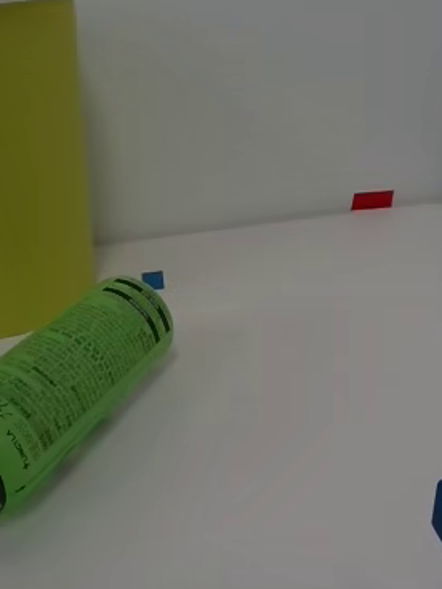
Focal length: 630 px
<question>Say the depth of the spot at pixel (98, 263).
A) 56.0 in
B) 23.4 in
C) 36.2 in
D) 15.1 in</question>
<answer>B</answer>
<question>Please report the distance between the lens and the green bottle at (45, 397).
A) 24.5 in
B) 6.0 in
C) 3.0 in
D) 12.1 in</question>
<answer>D</answer>
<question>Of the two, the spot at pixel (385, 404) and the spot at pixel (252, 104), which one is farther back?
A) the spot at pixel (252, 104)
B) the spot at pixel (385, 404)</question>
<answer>A</answer>
